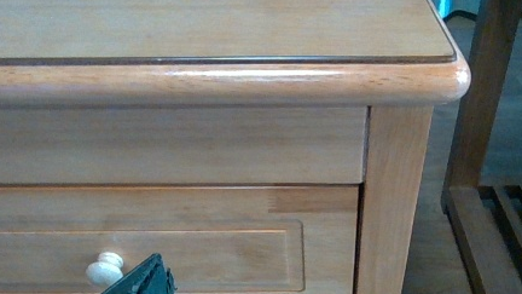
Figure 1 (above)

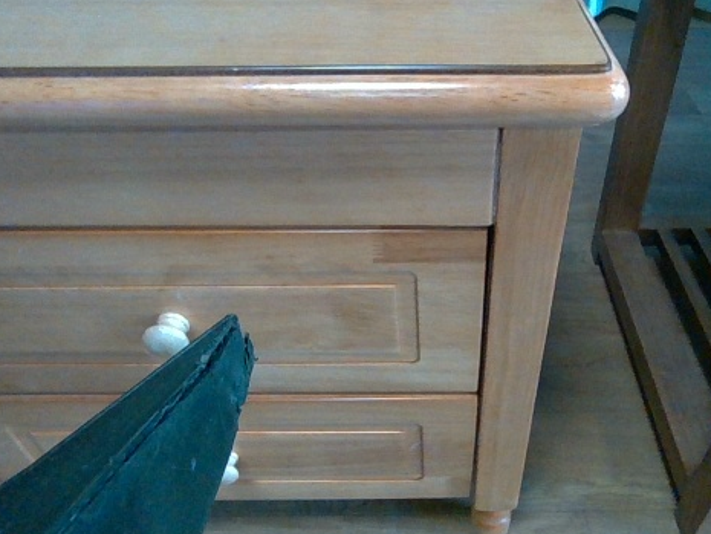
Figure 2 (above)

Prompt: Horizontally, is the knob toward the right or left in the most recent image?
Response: left

